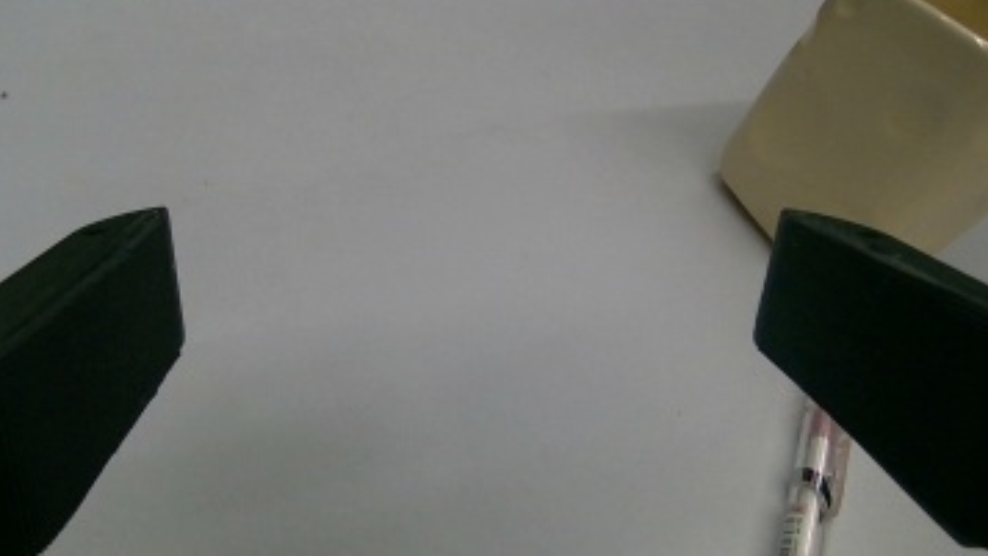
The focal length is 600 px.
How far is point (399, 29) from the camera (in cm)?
34.2
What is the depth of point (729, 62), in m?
0.388
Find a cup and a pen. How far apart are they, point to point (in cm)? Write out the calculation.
Cup: pixel (870, 142), depth ~ 22.1 cm
Pen: pixel (823, 449), depth ~ 20.6 cm
Gap across the image ~ 11.2 cm
Depth gap = 22.1 - 20.6 = 1.5 cm
Straight-line distance = sqrt(gap across the image**2 + depth gap**2) = sqrt(11.2**2 + 1.5**2) = 11.3 cm
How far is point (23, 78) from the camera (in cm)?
25.6
